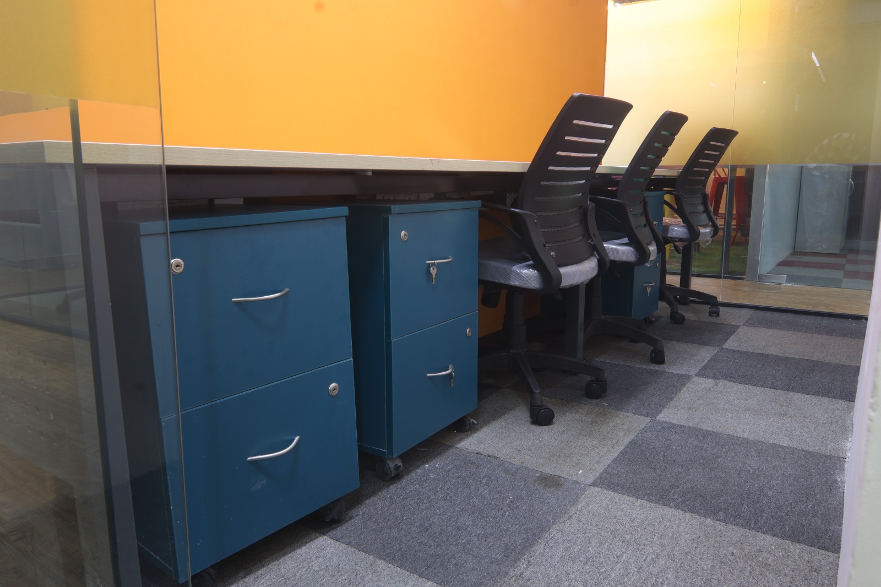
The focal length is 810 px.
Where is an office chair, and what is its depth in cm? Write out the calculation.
Position in the image: (552, 242)
Opposite edges: (533, 421), (581, 93)
Span in the image = √((581 - 533)² + (421 - 93)²) = 331 px
Real span ≈ 82.3 cm
Distance = focal length × real span / span in the image = 810 × 82.3 / 331 = 201.4 cm
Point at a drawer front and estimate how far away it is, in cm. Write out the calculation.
Position in the image: (270, 481)
Opposite edges: (190, 529), (352, 384)
Span in the image = √((352 - 190)² + (529 - 384)²) = 217 px
Real span ≈ 38.7 cm
Distance = focal length × real span / span in the image = 810 × 38.7 / 217 = 144.5 cm
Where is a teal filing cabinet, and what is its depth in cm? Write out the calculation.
Position in the image: (232, 375)
Opposite edges: (221, 558), (240, 206)
Span in the image = √((240 - 221)² + (558 - 206)²) = 353 px
Real span ≈ 60.4 cm
Distance = focal length × real span / span in the image = 810 × 60.4 / 353 = 138.6 cm
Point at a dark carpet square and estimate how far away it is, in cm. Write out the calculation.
Position in the image: (734, 482)
Opposite edges: (618, 456), (843, 507)
Span in the image = √((843 - 618)² + (507 - 456)²) = 231 px
Real span ≈ 50.3 cm
Distance = focal length × real span / span in the image = 810 × 50.3 / 231 = 176.4 cm
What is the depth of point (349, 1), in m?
2.273
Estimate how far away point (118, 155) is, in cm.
102.9
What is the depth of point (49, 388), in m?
1.027
